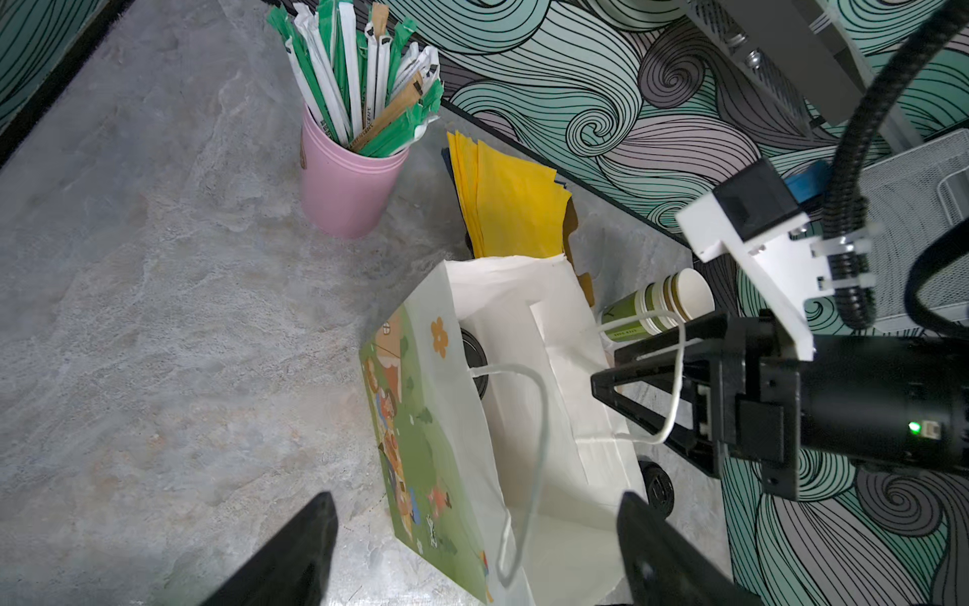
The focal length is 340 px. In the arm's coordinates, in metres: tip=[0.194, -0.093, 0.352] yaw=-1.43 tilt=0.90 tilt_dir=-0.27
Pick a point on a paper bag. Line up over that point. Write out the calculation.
Paper bag: at (455, 440)
Spot straight below the gripper: (335, 459)
Gap right in the image ≈ 0.049 m
Gap up in the image ≈ 0.017 m
Image right, in the arm's axes = (cos(yaw), sin(yaw)) = (cos(-1.43), sin(-1.43)) = (0.140, -0.990)
Image up, in the arm's axes = (-sin(yaw), cos(yaw)) = (0.990, 0.140)
Move = gap right × image right + gap up × image up = 0.049 × (0.140, -0.990) + 0.017 × (0.990, 0.140) = (0.024, -0.046) m
Target = tip + move = (0.194, -0.093) + (0.024, -0.046) = (0.218, -0.139) m
Distance to move = √(0.024² + (-0.046)²) = 0.052 m
Lined up before moving (within 0.02 m)? 0.052 ≥ 0.02, so no
